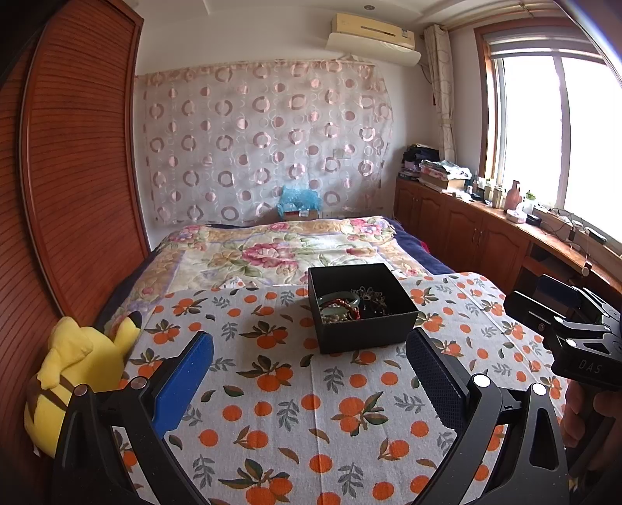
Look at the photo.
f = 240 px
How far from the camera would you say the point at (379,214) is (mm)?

2281 mm.

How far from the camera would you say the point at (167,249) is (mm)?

1111 mm.

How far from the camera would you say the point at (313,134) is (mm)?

1858 mm.

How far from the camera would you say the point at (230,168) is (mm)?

1845 mm.

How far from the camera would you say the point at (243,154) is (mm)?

1820 mm.

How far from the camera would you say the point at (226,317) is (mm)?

346 mm.

